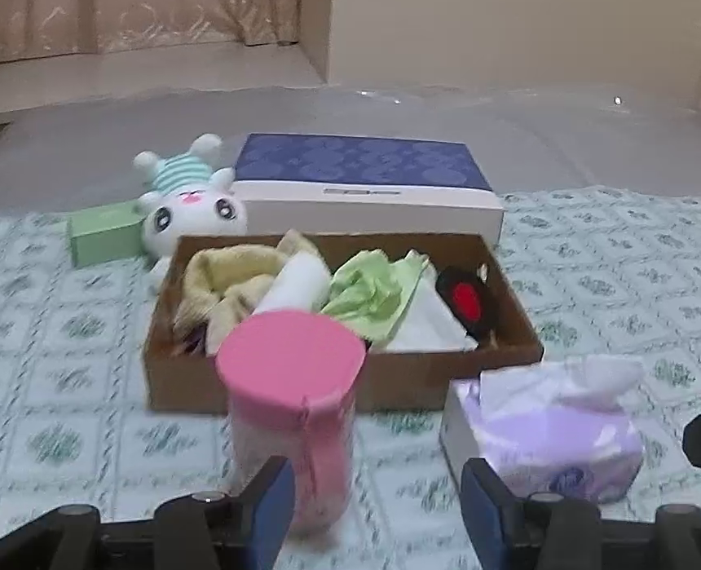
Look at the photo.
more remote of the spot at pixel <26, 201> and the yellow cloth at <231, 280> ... the spot at pixel <26, 201>
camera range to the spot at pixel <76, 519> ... 8.9 cm
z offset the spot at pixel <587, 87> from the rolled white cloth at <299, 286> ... 101.4 cm
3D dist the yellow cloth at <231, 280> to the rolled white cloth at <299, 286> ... 7.7 cm
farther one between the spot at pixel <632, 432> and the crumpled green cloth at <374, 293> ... the crumpled green cloth at <374, 293>
